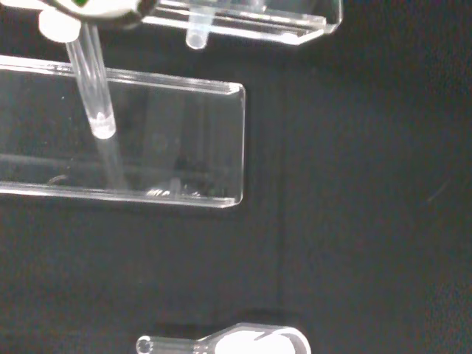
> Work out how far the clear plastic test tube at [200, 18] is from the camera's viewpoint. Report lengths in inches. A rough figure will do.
About 6 inches.
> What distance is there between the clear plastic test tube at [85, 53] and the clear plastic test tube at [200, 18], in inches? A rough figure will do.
About 4 inches.
